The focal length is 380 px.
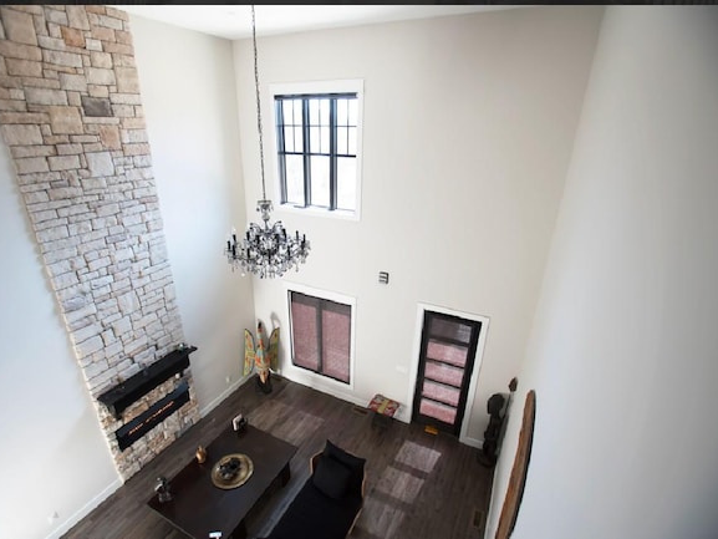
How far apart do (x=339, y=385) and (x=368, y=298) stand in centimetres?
196

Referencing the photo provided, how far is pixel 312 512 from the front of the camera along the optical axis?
4.53 metres

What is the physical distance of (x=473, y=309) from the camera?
5.30 metres

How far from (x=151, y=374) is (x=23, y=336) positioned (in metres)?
1.61

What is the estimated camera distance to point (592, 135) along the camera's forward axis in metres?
2.94

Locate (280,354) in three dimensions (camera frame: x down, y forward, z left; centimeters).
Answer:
(164, 732, 153)

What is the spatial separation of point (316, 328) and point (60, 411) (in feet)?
12.2

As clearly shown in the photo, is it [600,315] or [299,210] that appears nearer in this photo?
[600,315]

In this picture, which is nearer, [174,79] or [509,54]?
[509,54]

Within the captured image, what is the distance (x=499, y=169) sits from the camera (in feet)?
15.1

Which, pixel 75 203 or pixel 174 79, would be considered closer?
pixel 75 203

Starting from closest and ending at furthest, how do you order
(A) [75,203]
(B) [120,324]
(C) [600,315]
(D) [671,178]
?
(D) [671,178] < (C) [600,315] < (A) [75,203] < (B) [120,324]

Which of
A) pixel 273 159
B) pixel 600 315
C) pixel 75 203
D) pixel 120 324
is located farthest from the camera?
pixel 273 159

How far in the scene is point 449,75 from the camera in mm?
4541

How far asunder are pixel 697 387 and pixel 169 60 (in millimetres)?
5949

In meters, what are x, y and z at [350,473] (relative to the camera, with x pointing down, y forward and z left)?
(2.53, 4.72, 0.12)

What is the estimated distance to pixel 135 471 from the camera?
5.32 meters

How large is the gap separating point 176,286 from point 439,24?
192 inches

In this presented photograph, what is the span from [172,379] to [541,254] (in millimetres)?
5384

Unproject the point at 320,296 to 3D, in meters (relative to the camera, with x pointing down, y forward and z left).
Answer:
(0.46, 6.39, 0.66)

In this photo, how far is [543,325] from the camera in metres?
3.84

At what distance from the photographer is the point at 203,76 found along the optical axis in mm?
5320

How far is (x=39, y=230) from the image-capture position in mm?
3780
